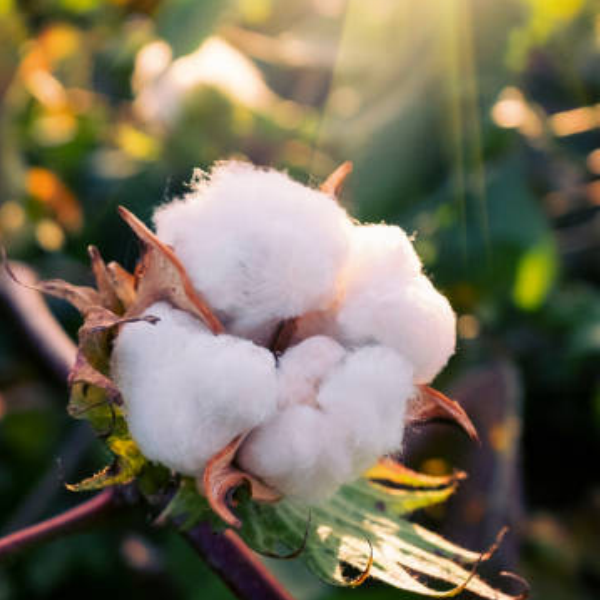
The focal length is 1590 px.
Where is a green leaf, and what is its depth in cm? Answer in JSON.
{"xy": [371, 538], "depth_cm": 32.1}
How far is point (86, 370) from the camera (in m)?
0.307
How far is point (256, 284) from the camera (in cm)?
30.8
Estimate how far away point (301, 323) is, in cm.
32.2
